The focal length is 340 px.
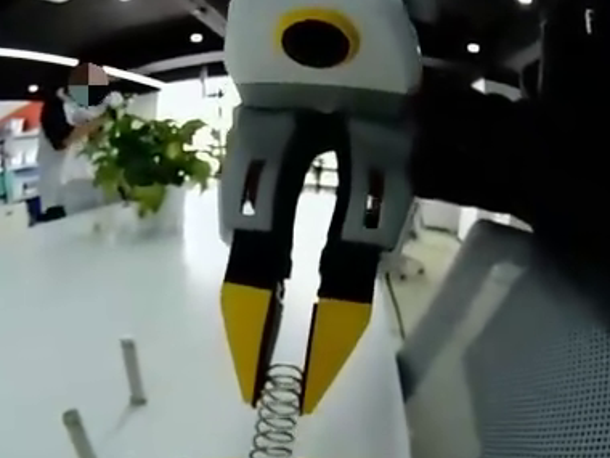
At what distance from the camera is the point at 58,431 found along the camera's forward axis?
0.169 meters

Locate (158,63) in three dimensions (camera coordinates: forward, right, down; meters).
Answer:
(4.304, -2.048, -2.567)

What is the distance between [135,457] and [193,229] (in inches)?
30.78

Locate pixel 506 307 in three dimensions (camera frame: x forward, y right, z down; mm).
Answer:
(231, 161, 53)

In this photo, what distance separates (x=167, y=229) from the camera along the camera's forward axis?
83.0cm

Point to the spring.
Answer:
[276,417]

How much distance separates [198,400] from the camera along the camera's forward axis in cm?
23.5

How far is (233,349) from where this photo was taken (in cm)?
11.9

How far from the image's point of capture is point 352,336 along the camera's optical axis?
0.384 feet

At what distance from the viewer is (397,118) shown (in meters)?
0.144

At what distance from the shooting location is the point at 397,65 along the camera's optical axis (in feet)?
0.375

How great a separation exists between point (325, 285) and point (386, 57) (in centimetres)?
8.8

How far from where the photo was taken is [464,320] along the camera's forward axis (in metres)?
0.275

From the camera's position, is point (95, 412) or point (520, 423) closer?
point (520, 423)

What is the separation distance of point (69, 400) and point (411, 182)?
0.960 feet

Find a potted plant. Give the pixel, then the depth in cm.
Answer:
(150,158), 78.7 cm

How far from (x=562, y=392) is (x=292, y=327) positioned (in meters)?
0.292

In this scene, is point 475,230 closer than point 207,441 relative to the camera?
No

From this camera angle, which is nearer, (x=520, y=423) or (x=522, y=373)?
(x=520, y=423)
